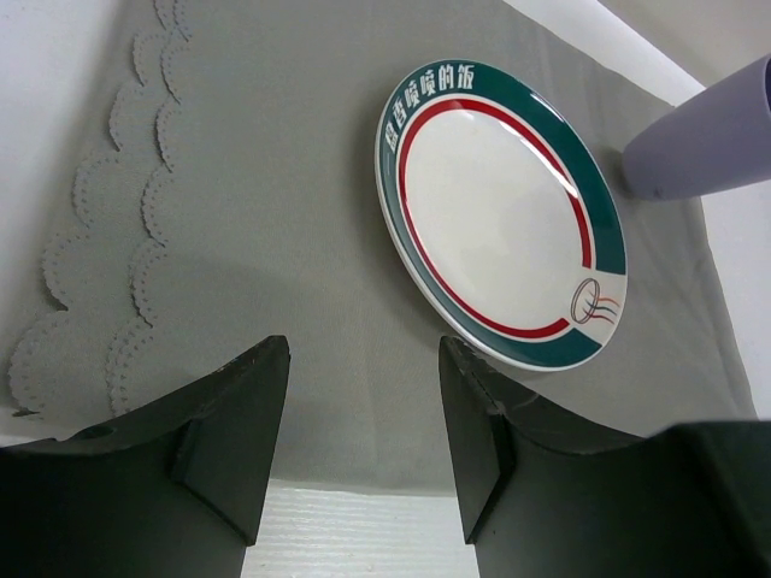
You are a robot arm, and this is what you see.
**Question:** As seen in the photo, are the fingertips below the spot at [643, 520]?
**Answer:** no

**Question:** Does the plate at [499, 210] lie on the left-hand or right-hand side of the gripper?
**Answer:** right

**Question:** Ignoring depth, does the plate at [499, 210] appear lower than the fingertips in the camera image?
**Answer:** no

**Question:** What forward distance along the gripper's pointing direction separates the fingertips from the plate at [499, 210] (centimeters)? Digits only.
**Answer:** 14.7

